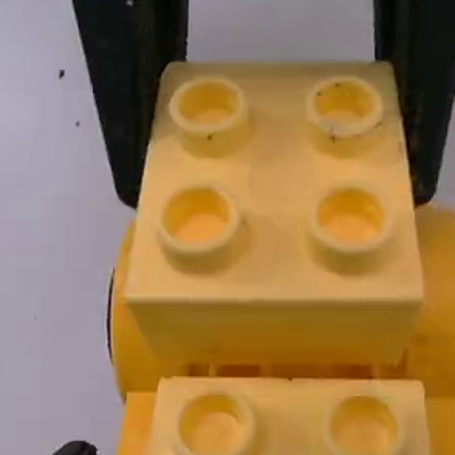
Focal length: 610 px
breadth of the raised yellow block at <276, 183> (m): 0.031
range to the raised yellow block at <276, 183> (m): 0.070
